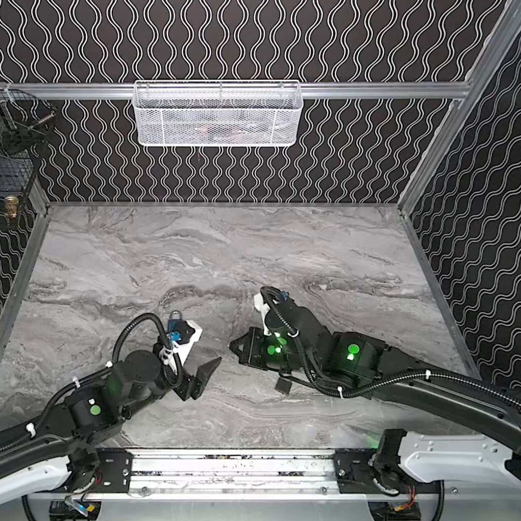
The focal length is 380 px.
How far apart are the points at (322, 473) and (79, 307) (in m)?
0.677
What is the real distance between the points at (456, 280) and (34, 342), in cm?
109.6
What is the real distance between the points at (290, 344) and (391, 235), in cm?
75.7
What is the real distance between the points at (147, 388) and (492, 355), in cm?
81.7
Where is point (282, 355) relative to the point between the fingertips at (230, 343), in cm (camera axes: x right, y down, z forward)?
7.6, -1.4, -13.0
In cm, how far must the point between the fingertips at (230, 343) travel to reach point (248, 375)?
18.2
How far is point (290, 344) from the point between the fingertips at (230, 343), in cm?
20.8
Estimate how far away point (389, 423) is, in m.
0.826
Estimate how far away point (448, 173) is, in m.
1.052
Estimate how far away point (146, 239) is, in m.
1.134
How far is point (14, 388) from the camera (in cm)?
86.9
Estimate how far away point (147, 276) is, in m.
1.053
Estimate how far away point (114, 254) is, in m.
1.104
